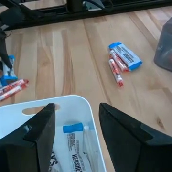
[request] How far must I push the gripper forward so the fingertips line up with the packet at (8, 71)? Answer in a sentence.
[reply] Ignoring sideways offset, the packet at (8, 71) is ahead of the fingertips along the tool axis by 24.0 centimetres.
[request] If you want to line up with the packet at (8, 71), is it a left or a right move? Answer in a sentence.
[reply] To grasp the packet at (8, 71), the jaws have to slide left.
